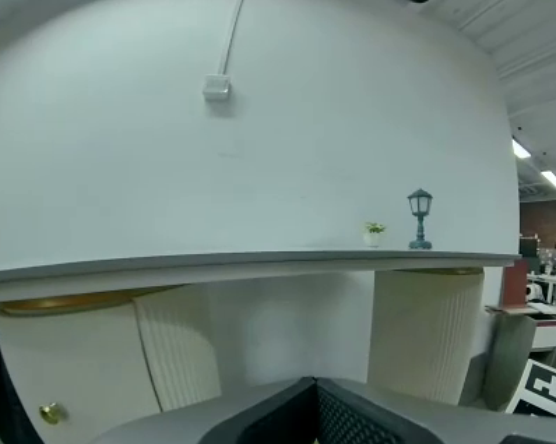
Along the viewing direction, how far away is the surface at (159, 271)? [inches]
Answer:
About 6.6 inches.
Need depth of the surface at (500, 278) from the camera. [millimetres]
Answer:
The camera is 823 millimetres from the surface at (500, 278).
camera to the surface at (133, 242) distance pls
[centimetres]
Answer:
About 65.7 centimetres.
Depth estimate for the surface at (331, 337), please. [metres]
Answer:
That's 0.704 metres.
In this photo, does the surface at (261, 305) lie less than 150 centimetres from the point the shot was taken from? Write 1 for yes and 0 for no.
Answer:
1
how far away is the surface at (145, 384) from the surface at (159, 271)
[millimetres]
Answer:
The distance is about 168 millimetres.
